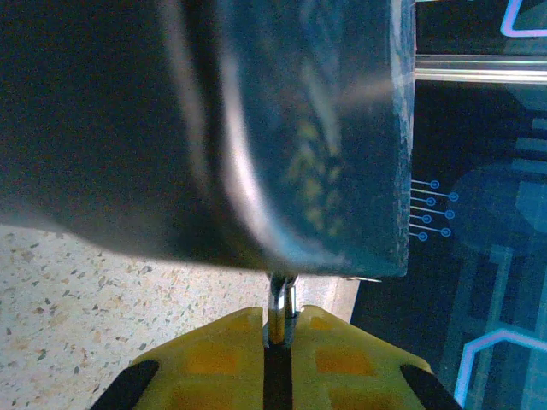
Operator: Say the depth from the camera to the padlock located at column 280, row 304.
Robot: 3.0in
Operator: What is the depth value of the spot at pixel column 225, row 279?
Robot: 7.8in
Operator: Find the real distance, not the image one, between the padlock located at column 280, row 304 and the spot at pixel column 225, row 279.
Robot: 5.0in
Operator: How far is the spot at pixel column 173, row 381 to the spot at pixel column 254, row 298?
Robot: 7.2in
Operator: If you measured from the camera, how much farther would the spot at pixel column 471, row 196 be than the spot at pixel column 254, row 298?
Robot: 16.4in
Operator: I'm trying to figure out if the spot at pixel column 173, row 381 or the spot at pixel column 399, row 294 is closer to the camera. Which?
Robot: the spot at pixel column 173, row 381
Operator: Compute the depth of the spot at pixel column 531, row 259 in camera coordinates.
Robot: 23.3in
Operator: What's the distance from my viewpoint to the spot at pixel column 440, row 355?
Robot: 24.2in
